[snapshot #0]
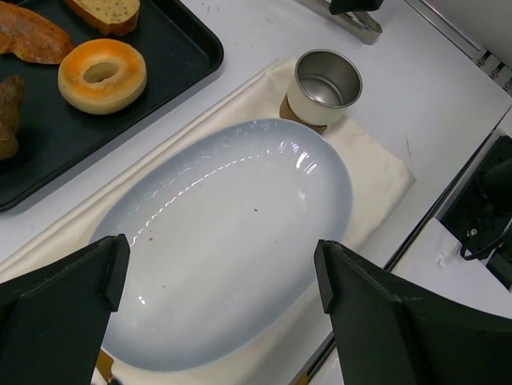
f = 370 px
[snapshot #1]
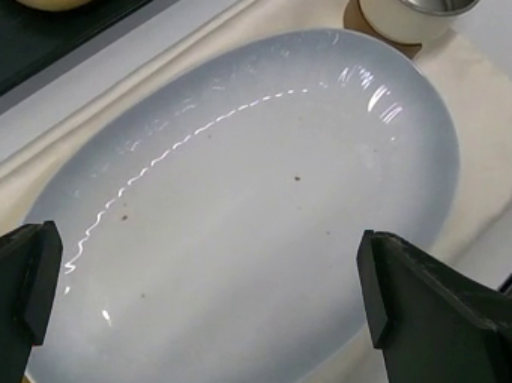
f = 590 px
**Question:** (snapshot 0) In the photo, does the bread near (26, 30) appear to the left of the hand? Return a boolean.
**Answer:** true

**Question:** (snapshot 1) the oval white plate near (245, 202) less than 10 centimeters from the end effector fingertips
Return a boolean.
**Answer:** false

